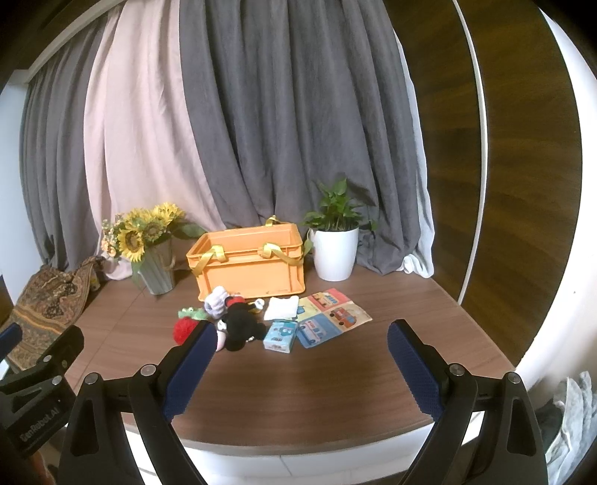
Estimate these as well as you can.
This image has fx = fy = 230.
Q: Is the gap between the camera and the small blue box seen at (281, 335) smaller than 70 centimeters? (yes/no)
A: Yes
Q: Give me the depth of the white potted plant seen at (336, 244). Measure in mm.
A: 589 millimeters
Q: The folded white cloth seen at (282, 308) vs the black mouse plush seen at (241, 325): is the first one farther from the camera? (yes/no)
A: Yes
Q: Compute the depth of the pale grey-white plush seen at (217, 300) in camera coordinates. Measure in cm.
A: 47.4 centimeters
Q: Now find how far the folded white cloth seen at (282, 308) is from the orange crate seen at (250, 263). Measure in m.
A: 0.131 meters
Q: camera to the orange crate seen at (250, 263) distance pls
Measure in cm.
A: 54.6 centimeters
